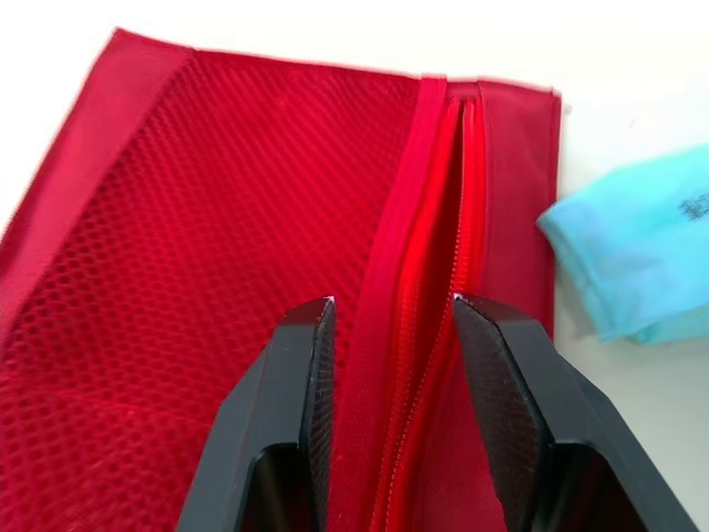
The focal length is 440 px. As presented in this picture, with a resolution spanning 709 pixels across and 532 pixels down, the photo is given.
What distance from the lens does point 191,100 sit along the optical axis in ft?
0.538

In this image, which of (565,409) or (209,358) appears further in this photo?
(209,358)

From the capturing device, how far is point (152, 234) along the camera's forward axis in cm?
14.4

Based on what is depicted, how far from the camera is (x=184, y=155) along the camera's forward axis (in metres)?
0.156

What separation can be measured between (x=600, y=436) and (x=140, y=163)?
0.517 feet

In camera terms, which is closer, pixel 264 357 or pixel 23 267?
pixel 264 357

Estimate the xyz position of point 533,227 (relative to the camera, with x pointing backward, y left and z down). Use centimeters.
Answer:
(-13.0, -5.3, -1.2)

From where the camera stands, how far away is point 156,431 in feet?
0.383

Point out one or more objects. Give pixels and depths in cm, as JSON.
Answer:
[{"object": "zipper", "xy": [463, 222], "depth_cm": 12.9}]

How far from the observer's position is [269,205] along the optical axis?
144 millimetres

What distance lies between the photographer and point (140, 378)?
0.124 m

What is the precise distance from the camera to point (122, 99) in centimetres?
16.7

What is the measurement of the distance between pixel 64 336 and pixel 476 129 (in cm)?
14.4

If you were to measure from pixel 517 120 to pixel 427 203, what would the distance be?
45mm

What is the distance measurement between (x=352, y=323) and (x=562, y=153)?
0.094 m

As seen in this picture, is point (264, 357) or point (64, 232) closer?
point (264, 357)

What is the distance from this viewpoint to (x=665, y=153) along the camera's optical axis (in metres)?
0.148

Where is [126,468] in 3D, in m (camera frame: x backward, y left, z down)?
(-0.113, 0.060, 0.053)
